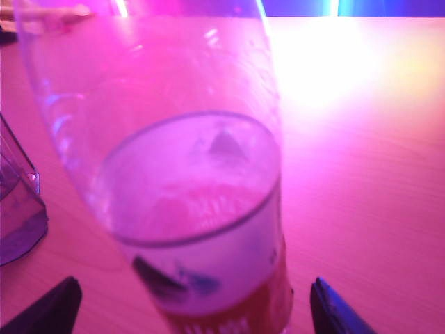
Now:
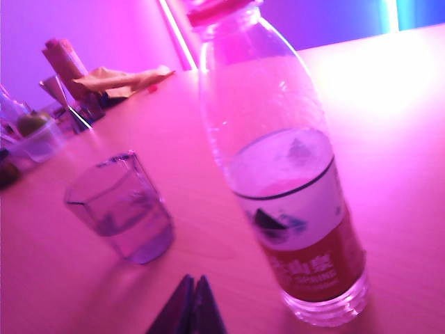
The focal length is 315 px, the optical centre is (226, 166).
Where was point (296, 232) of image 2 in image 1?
[200, 295]
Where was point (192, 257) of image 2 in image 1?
[67, 263]
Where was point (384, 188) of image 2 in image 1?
[317, 194]
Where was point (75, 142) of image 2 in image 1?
out of view
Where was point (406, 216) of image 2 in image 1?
[340, 232]
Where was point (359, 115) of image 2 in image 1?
[298, 101]
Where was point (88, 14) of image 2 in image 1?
out of view
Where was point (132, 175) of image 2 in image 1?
out of view
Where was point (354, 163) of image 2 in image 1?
[287, 157]
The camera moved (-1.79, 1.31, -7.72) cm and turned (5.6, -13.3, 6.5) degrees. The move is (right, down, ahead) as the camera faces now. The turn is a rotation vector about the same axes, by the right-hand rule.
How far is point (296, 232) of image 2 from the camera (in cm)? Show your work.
In image 1: (200, 295)
Lens distortion: small
With the camera's turn undone = (200, 295) rotated by (-5.6, 13.3, -6.5) degrees = (292, 333)
Parallax in y = 333 − 232 = 101 px
Pixels from centre = 333 − 166 = 167 px
Depth = (focal length × move down − pixels from centre × move ahead) ÷ parallax = (315 × 1.31 − 167 × (-7.72)) ÷ 101 = (412.65 − (-1289.24)) ÷ 101 = 1701.89 ÷ 101 = 16.9 cm
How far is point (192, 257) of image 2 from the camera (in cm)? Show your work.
In image 1: (67, 263)
Lens distortion: small
With the camera's turn undone = (67, 263) rotated by (-5.6, 13.3, -6.5) degrees = (159, 301)
Parallax in y = 301 − 257 = 44 px
Pixels from centre = 301 − 166 = 135 px
Depth = (focal length × move down − pixels from centre × move ahead) ÷ parallax = (315 × 1.31 − 135 × (-7.72)) ÷ 44 = (412.65 − (-1042.2)) ÷ 44 = 1454.85 ÷ 44 = 33.1 cm
